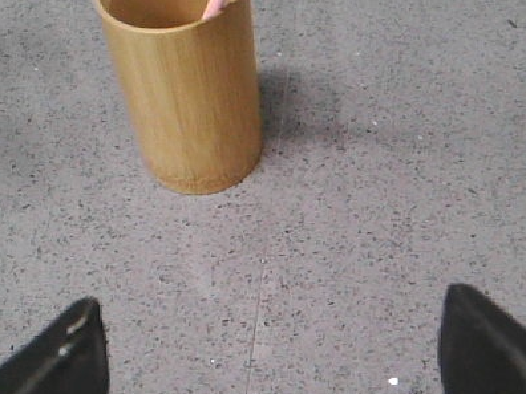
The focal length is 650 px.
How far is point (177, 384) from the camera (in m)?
0.33
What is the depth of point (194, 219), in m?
0.40
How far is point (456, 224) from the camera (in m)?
0.39
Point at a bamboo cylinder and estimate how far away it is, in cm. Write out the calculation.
Location: (185, 68)
Endpoints: (117, 73), (256, 60)
Size in the image = √((256 − 117)² + (73 − 60)²) = 140 px
True size ≈ 7.5 cm
Distance from the camera = focal length × true size / size in the image = 650 × 7.5 / 140 = 34.8 cm
